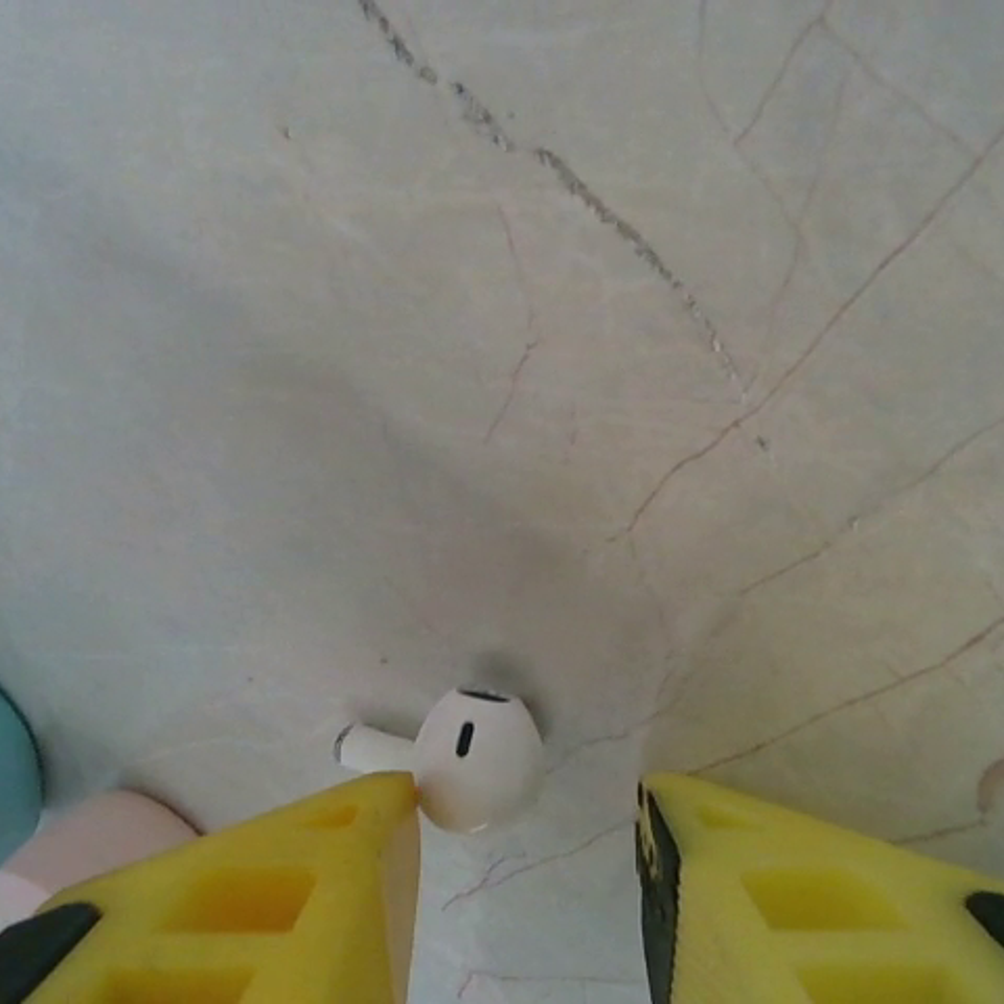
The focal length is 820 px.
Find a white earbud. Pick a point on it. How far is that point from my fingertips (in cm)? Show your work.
Where the fingertips would meet: at (526, 814), depth ≈ 9.3 cm
White earbud: at (473, 758), depth ≈ 9.1 cm
Ahead = object depth - fingertip depth = 9.1 - 9.3 = -0.2 cm
Right of the fingertips ≈ -0.6 cm
Down from the fingertips ≈ -0.7 cm
Total distance = sqrt(ahead^2 + right^2 + down^2) = sqrt((-0.2)^2 + (-0.6)^2 + (-0.7)^2) = 0.9 cm
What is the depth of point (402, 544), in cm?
9.2
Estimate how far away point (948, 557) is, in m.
0.07
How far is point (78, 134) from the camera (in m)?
0.09
